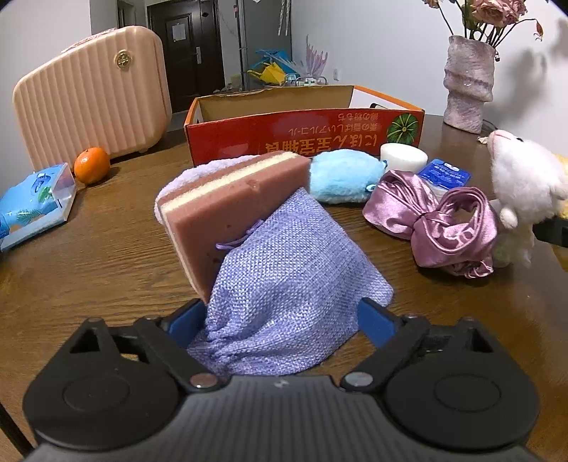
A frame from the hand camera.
Q: whether the red cardboard box at pixel (305, 138) is farther from the viewer than the pink-and-cream sponge at pixel (228, 213)
A: yep
Q: What is the Euclidean distance between the point at (268, 267) and the red cardboard box at pixel (305, 138), in centimeters?
A: 22.8
Q: From the camera, how far is the lilac burlap pouch at pixel (294, 285), in centimeters?
A: 12.5
Q: The white puck at pixel (402, 157) is how far from the pink case at pixel (92, 96), in centimeters?
A: 47.7
Q: For this image, determine the depth of the white puck at pixel (402, 157). Report lengths in centimeters.
A: 27.4
Q: How far off is the mauve satin scrunchie at pixel (436, 220) from whoever took this picture, in centimeters?
A: 16.9
Q: nearer the camera? the pink case at pixel (92, 96) or the blue packet at pixel (443, 172)
A: blue packet
